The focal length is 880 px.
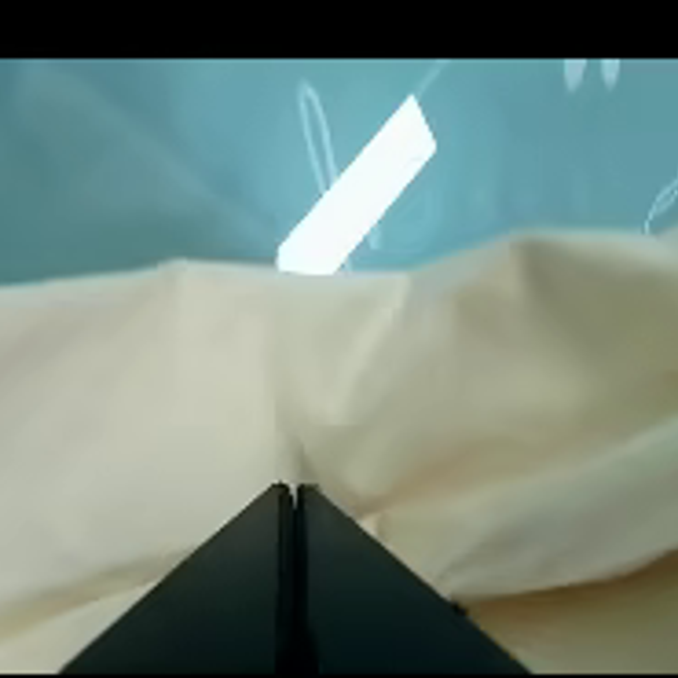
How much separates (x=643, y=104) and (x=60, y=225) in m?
0.224

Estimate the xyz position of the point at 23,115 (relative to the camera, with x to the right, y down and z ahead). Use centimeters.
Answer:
(-6.1, -4.3, 17.0)

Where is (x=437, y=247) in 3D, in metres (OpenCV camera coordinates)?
(0.029, -0.027, 0.263)

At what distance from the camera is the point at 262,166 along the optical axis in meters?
0.214

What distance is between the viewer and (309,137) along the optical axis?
22.3cm

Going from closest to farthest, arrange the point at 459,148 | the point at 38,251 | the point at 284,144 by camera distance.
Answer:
the point at 38,251 < the point at 284,144 < the point at 459,148

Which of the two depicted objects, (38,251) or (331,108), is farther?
(331,108)

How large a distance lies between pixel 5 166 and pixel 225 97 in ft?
0.181

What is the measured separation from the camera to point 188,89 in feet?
0.636

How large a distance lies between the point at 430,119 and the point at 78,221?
0.367 feet

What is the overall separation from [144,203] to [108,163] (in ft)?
0.039

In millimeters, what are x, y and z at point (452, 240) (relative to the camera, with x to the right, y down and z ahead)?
(34, -30, 267)

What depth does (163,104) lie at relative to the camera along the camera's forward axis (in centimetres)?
19.0

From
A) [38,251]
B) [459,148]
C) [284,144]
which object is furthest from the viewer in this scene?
[459,148]

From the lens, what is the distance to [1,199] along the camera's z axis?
0.557 ft

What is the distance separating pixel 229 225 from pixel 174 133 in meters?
0.026

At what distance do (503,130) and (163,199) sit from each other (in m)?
0.123

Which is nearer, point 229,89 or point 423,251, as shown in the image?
point 229,89

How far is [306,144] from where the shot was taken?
223 millimetres

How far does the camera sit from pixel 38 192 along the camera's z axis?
0.175 metres

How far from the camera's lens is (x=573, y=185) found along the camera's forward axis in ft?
0.993

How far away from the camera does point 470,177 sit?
0.875 feet
